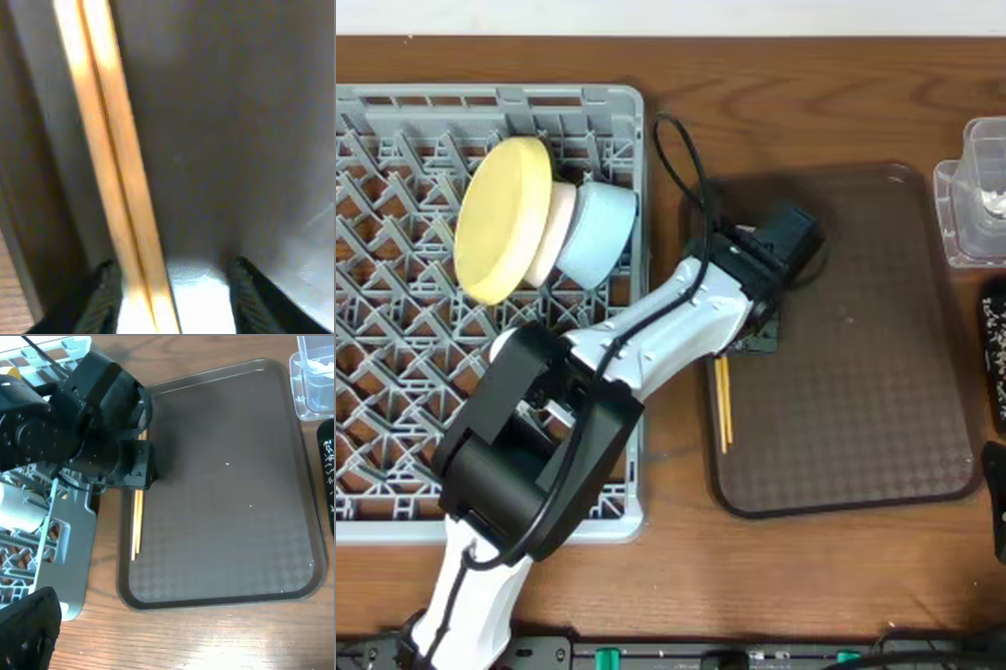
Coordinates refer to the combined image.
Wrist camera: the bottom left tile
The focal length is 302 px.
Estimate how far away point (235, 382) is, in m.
0.540
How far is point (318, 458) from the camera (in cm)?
45.1
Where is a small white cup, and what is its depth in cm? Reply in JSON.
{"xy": [6, 503], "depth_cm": 45.4}
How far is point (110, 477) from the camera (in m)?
0.388
